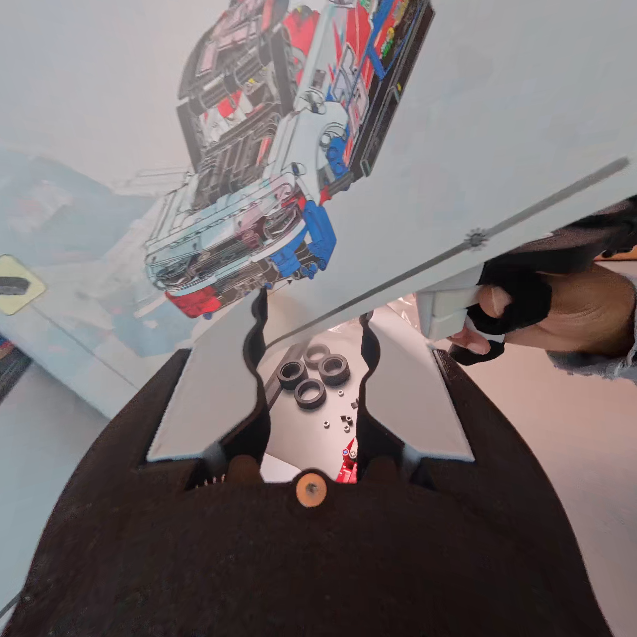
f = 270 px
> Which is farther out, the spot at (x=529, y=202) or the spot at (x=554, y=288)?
the spot at (x=554, y=288)
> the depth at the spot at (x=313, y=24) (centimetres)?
9.3 centimeters
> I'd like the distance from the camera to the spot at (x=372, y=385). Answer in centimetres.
7.9 centimeters
